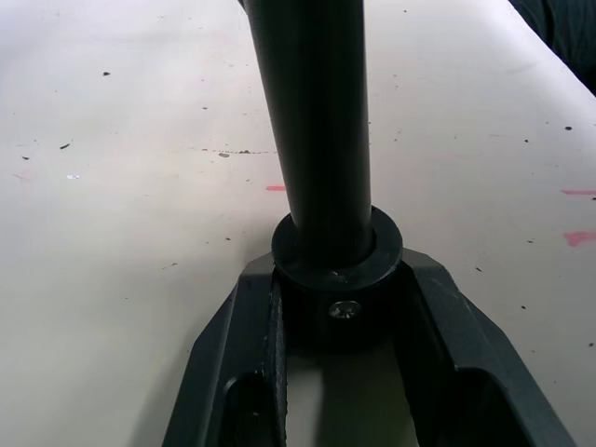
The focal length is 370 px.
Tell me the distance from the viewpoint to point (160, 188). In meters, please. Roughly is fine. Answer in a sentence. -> In camera coordinates, point (160, 188) has a depth of 0.13 meters.
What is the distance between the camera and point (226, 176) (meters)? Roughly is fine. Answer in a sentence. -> In this image, the depth of point (226, 176) is roughly 0.14 meters.
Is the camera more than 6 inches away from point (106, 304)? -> no
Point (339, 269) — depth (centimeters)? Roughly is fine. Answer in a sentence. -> Relative to the camera, point (339, 269) sits at a depth of 7 centimeters.
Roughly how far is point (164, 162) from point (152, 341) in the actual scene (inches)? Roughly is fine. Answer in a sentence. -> A straight line from point (164, 162) to point (152, 341) would be 3 inches long.
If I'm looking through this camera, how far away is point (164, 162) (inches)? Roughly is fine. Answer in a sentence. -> Along the camera's viewing axis, point (164, 162) is 6 inches out.
